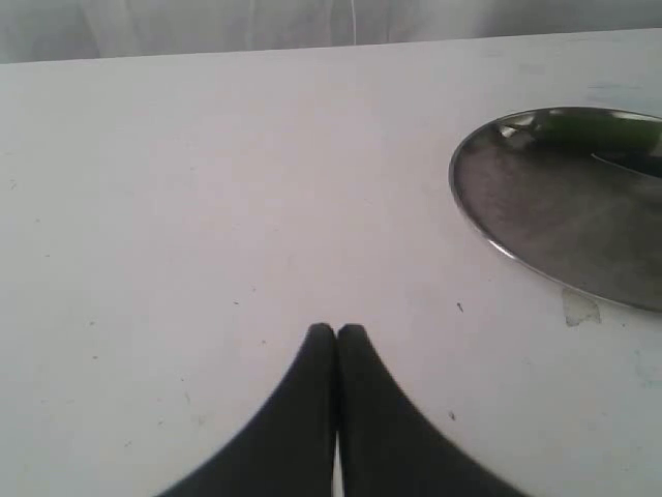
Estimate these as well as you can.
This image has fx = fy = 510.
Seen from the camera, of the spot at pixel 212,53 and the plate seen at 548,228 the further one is the spot at pixel 212,53.
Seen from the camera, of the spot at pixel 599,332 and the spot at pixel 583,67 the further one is the spot at pixel 583,67.
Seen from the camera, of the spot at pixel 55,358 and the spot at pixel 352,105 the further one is the spot at pixel 352,105.
